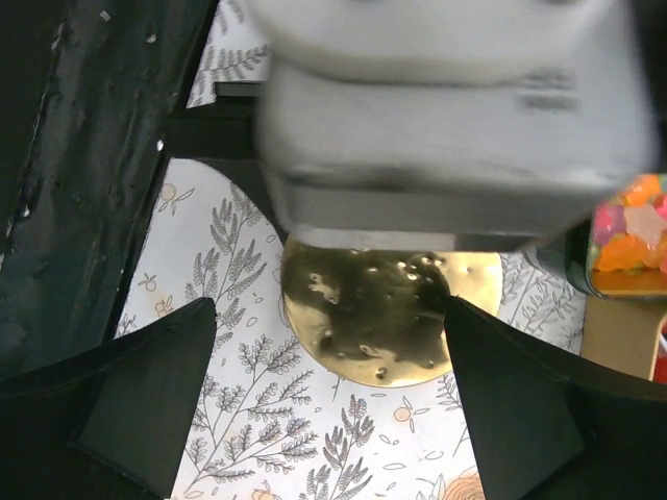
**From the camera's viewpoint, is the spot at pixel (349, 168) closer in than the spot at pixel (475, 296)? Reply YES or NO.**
YES

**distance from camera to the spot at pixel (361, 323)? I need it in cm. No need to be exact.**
15 cm

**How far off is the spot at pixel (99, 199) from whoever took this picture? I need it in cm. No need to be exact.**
21 cm

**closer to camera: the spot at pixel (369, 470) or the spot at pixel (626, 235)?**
the spot at pixel (626, 235)

